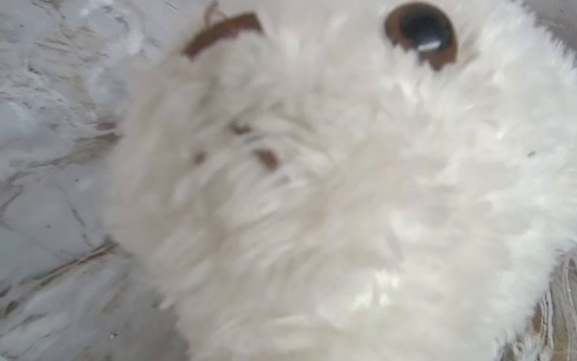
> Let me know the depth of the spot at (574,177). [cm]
8
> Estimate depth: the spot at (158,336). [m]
0.21
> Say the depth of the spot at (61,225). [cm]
24
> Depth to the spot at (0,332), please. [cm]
21
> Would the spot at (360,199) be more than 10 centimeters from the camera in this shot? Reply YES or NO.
NO.
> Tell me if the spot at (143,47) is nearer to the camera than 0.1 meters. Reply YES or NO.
NO.
